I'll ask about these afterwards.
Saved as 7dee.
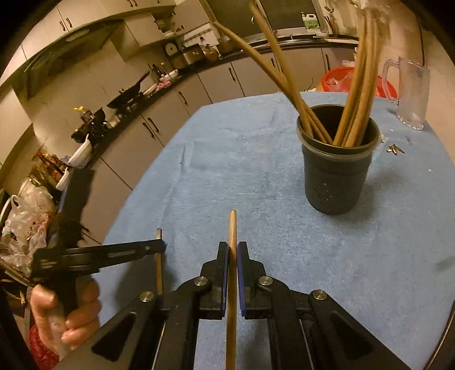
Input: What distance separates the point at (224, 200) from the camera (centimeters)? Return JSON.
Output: {"value_cm": 25.0}
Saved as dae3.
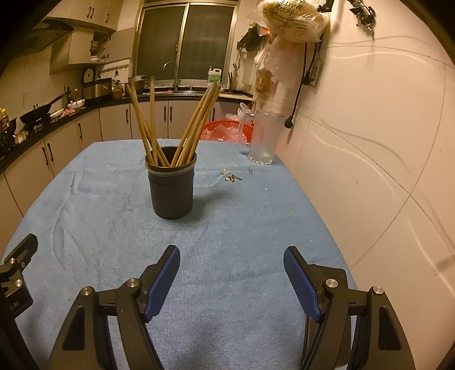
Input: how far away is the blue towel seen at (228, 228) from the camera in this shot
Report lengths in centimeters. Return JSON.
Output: {"value_cm": 28.8}
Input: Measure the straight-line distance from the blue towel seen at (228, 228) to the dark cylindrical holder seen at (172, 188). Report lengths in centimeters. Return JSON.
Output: {"value_cm": 11.1}
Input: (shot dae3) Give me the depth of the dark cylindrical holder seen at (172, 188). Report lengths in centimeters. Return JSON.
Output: {"value_cm": 24.7}
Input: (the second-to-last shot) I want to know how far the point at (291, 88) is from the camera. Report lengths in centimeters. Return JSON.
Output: {"value_cm": 12.2}
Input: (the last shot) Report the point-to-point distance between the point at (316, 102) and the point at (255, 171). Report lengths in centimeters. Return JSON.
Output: {"value_cm": 35.5}
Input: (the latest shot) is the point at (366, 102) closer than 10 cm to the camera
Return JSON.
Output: {"value": false}
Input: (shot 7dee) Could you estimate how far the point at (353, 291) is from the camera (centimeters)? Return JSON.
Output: {"value_cm": 12.2}
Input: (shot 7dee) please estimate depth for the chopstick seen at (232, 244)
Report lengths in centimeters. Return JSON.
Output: {"value_cm": 12.6}
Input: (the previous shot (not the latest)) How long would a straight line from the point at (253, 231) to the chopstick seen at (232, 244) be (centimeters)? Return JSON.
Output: {"value_cm": 8.3}
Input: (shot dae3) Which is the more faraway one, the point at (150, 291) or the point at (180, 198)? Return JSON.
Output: {"value": "point at (180, 198)"}
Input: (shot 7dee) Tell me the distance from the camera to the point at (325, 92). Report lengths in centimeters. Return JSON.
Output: {"value_cm": 34.5}
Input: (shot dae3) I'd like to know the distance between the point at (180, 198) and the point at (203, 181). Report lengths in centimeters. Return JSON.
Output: {"value_cm": 12.4}
